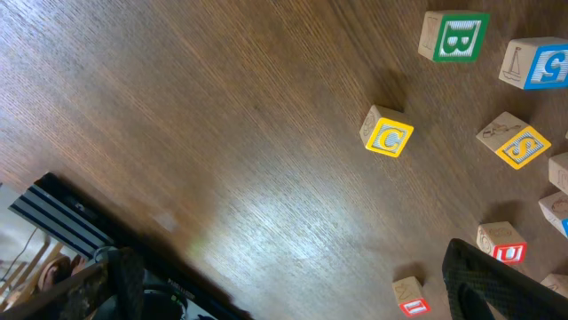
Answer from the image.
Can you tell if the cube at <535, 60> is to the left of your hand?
No.
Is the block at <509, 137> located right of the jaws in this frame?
Yes.
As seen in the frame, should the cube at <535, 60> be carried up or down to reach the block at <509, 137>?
Down.
